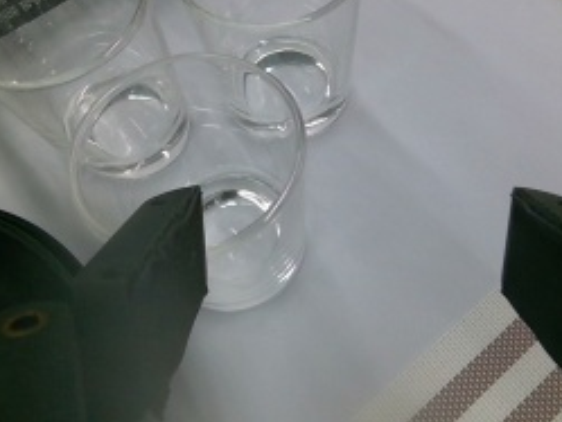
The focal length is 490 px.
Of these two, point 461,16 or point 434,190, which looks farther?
point 461,16

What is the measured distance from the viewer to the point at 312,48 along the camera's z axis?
0.607 ft

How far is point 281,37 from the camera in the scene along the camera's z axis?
17.5 centimetres

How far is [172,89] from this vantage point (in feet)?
0.660

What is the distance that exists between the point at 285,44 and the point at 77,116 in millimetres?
82

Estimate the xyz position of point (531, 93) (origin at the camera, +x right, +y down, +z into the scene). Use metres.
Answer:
(0.130, -0.061, 0.242)

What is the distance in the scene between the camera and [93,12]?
0.222 m

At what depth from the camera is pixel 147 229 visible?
0.270 ft

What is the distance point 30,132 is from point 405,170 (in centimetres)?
19.5

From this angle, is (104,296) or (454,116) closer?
(104,296)

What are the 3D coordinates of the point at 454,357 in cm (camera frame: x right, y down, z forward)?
(7.0, 5.9, 19.5)

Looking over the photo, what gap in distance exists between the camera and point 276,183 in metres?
0.236

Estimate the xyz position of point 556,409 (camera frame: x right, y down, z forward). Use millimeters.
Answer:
(105, 76, 183)

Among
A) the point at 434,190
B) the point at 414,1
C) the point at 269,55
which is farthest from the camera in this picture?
the point at 414,1

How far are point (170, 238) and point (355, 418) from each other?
0.141m

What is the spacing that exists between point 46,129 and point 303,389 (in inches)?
5.67

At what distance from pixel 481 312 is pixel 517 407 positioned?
37 mm

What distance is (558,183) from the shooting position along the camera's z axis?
8.70 inches

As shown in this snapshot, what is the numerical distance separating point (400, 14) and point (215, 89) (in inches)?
5.53

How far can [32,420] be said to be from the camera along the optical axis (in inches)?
2.04

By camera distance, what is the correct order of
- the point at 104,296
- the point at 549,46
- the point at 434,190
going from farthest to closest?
the point at 549,46
the point at 434,190
the point at 104,296

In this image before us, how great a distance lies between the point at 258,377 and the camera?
0.659ft

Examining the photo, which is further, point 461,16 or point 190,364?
point 461,16
